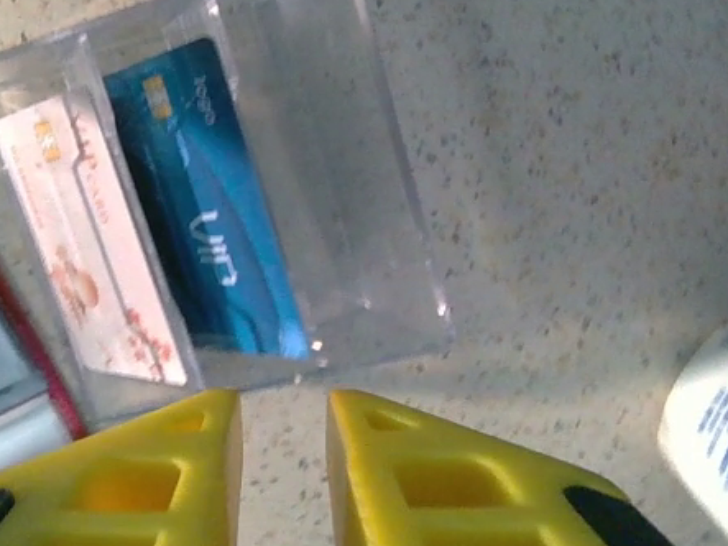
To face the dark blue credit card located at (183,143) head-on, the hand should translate 0.026m to the left and 0.006m up.
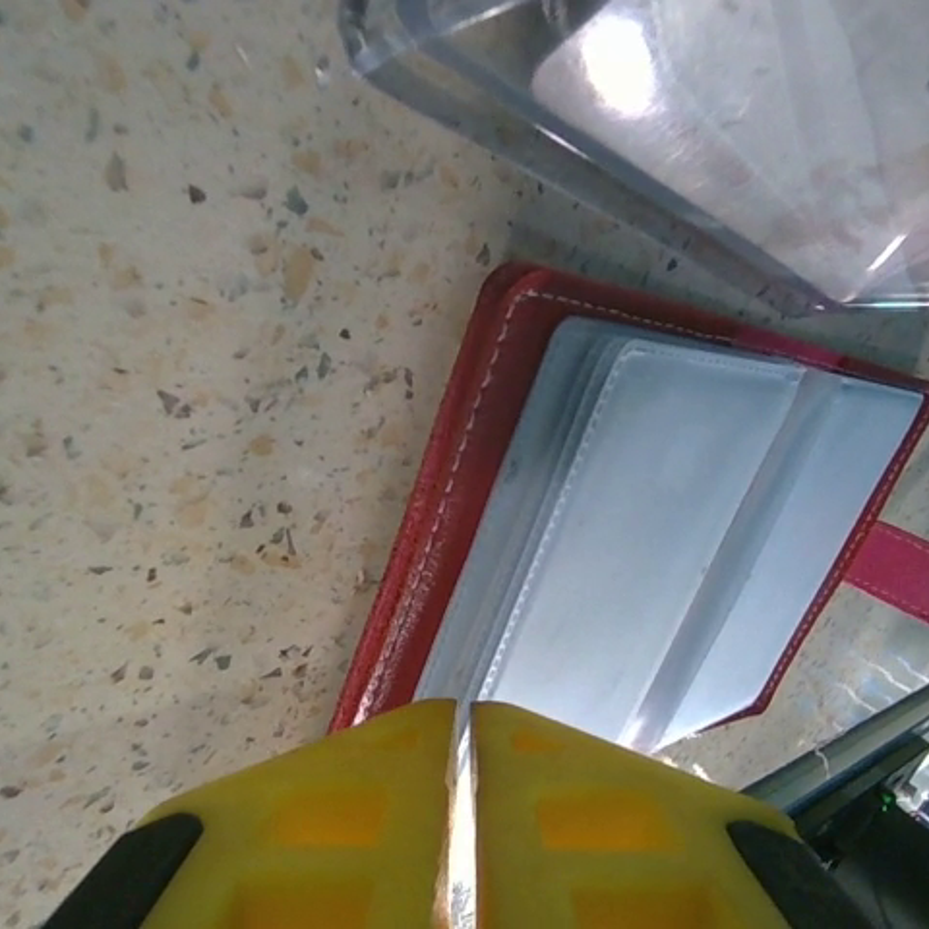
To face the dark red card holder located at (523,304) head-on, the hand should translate 0.007m to the right and 0.049m up.
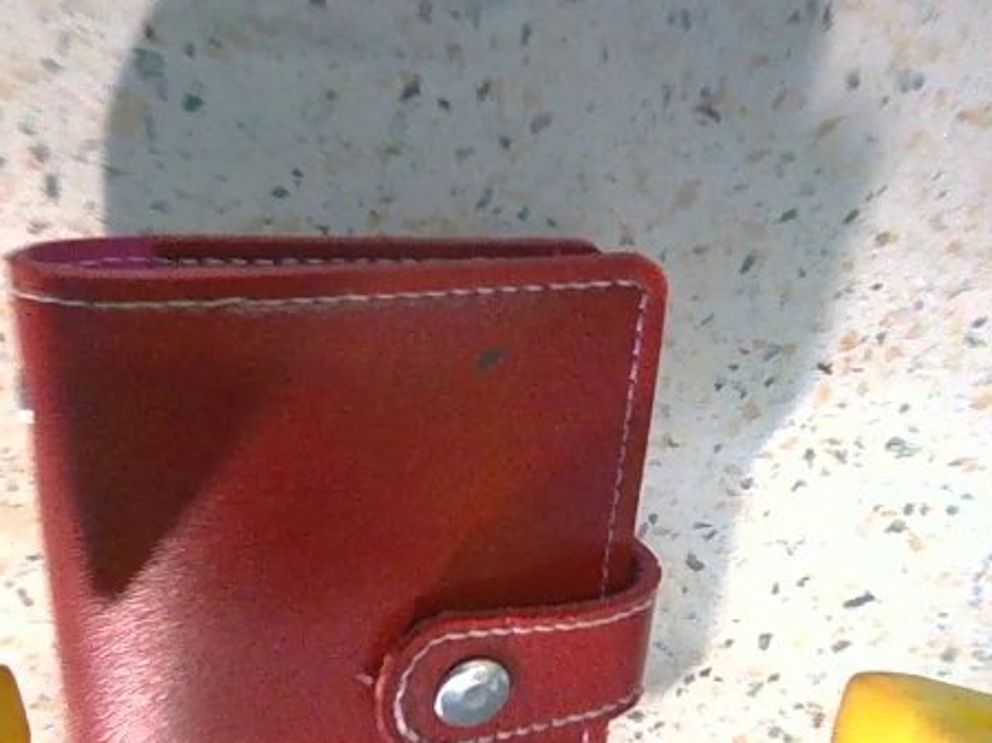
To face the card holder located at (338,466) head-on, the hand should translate 0.010m to the left and 0.023m up.
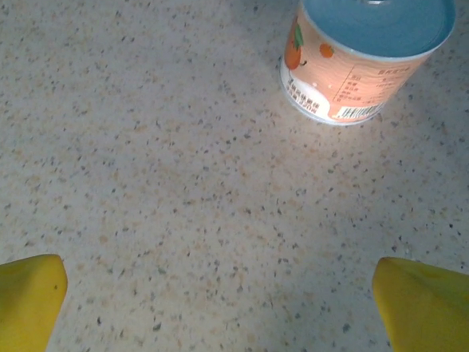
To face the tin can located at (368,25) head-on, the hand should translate 0.072m to the right and 0.063m up.
